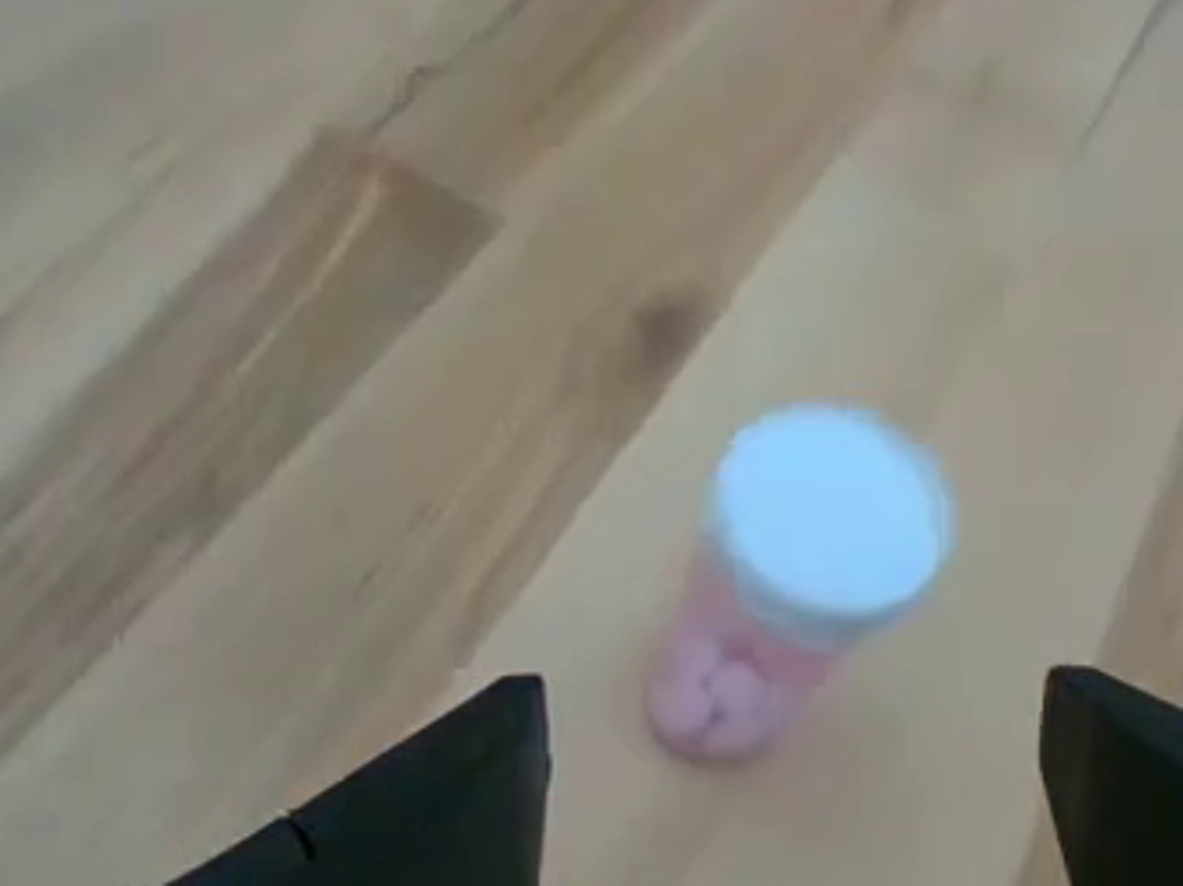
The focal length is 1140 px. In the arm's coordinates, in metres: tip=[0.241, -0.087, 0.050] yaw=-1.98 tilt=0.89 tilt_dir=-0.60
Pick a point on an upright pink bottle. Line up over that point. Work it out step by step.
Upright pink bottle: at (782, 586)
Going straight down, the gripper lands at: (662, 868)
Error right in the image ≈ 0.000 m
Error up in the image ≈ 0.017 m
Image right, in the arm's axes = (cos(yaw), sin(yaw)) = (cos(-1.98), sin(-1.98)) = (-0.398, -0.917)
Image up, in the arm's axes = (-sin(yaw), cos(yaw)) = (0.917, -0.398)
Move = error right × image right + error up × image up = 0.000 × (-0.398, -0.917) + 0.017 × (0.917, -0.398) = (0.016, -0.007) m
New position = tip + move = (0.241, -0.087) + (0.016, -0.007) = (0.257, -0.094) m
Length of the move = √(0.016² + (-0.007)²) = 0.017 m
Lined up before the move (within 0.02 m)? 0.017 < 0.02, so yes
